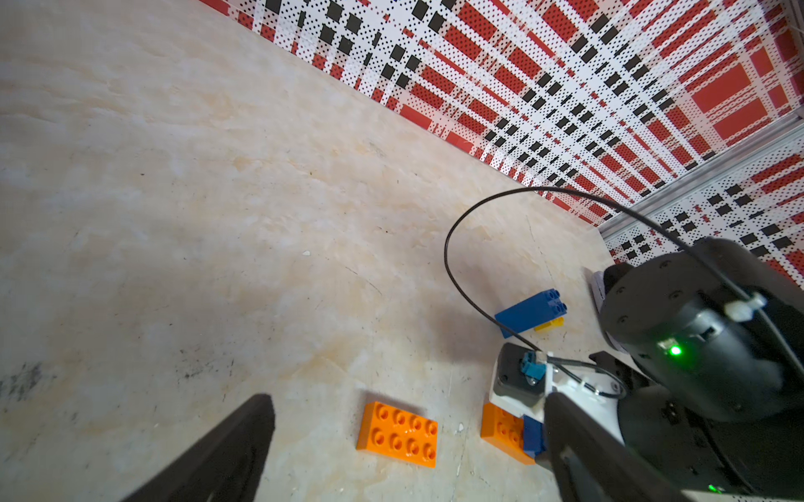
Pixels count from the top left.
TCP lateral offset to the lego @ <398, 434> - 0.7cm to the left
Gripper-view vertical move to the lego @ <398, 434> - down
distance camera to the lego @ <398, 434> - 22.3cm
